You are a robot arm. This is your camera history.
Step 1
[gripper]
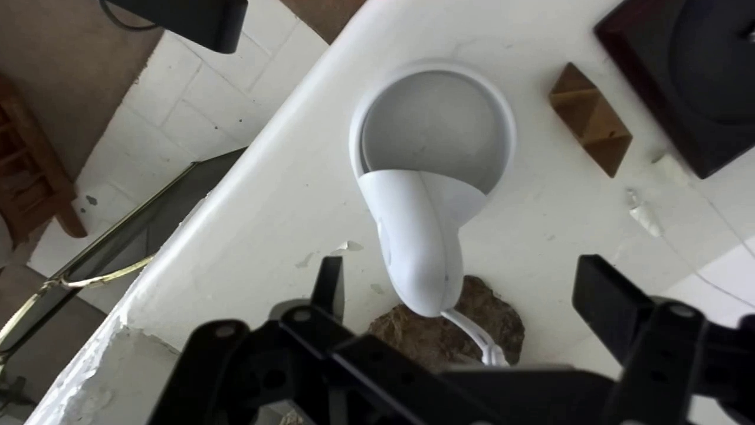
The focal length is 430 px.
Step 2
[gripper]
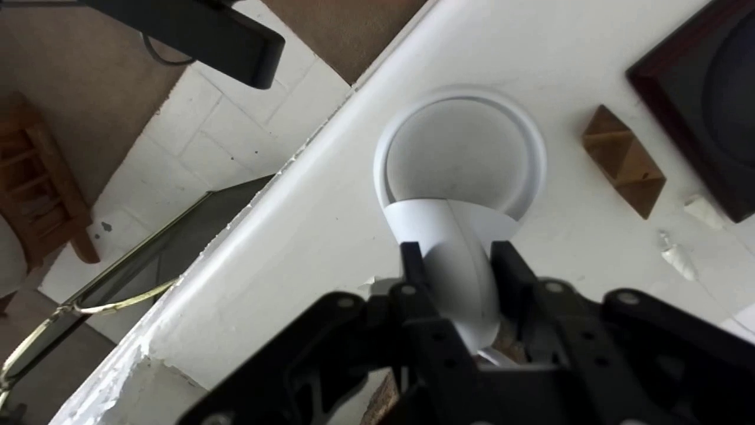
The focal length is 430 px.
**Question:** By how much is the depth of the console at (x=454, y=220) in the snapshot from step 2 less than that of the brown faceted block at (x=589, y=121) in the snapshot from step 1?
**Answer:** 4.4 cm

